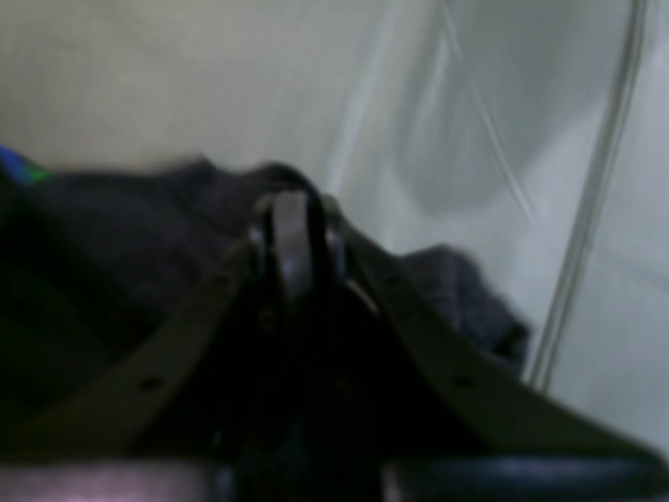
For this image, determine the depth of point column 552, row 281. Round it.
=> The depth is 21 centimeters.
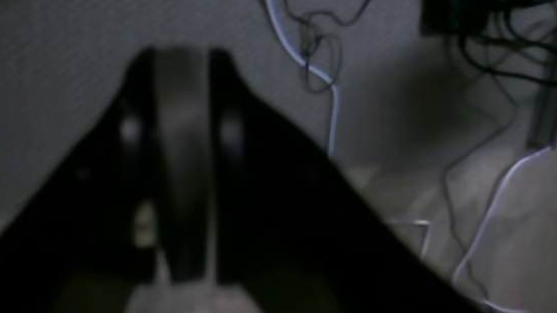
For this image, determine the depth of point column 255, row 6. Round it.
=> The depth is 53 centimeters.
